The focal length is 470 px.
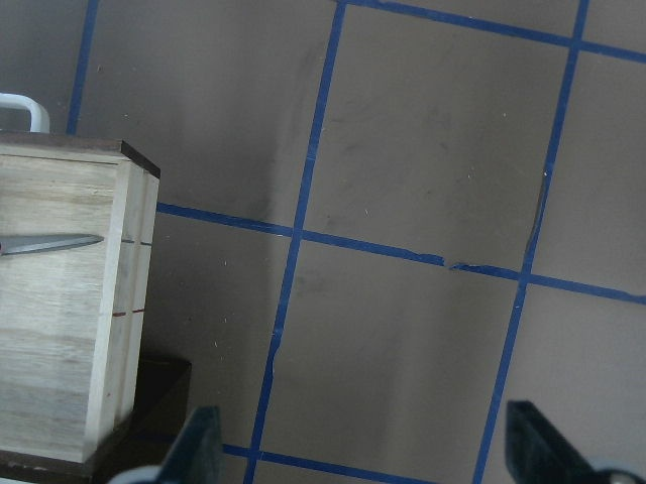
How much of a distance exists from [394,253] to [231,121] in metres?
0.212

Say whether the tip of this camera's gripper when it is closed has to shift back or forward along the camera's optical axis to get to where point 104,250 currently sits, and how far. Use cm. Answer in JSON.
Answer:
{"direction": "forward", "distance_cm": 21.2}

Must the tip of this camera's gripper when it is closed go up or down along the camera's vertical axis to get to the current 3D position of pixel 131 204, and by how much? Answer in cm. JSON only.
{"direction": "up", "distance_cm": 8.7}

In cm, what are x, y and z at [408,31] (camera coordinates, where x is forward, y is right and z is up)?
(46.3, 8.3, 21.0)

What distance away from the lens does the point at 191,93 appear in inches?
18.48

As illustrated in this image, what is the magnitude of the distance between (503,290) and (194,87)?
37.6cm

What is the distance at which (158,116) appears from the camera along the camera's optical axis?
0.471m

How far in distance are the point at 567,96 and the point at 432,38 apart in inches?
5.79

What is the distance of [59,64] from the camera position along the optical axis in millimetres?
468

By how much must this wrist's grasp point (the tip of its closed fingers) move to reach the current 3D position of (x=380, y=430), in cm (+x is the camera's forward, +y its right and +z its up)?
(33.2, 4.7, -13.8)

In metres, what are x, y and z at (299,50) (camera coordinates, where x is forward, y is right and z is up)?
(0.465, -0.025, 0.192)

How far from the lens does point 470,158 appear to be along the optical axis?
1.549 ft

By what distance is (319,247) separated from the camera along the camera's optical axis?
1.574ft

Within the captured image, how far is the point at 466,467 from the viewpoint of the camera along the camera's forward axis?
0.495 m

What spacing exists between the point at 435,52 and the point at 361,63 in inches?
2.90

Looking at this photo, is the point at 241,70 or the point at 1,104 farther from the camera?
the point at 241,70

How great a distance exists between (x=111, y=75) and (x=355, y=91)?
245 mm

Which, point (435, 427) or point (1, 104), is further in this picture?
point (435, 427)

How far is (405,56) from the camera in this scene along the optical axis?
46.5 cm

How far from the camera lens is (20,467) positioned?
279mm

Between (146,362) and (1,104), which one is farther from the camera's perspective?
(146,362)

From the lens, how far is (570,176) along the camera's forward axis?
473 mm

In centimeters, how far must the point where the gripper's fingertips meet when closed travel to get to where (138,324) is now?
26.0

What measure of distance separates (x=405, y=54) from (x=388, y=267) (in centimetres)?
21.3

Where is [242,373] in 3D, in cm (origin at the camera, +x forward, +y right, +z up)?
(49.0, -8.5, -13.6)
